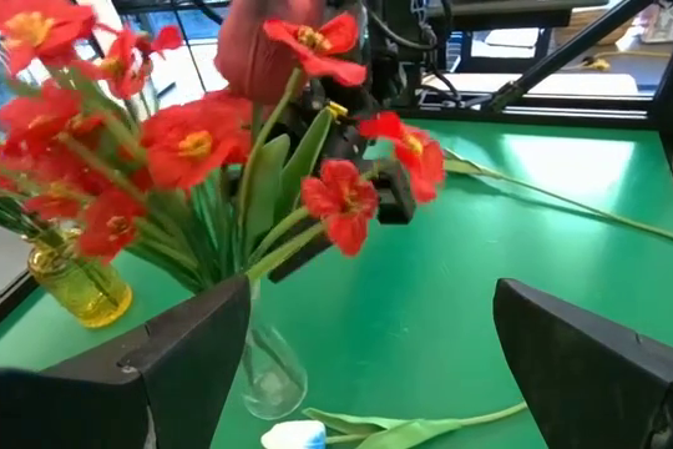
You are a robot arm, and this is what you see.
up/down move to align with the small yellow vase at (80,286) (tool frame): down by 14cm
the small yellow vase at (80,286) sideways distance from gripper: left by 27cm
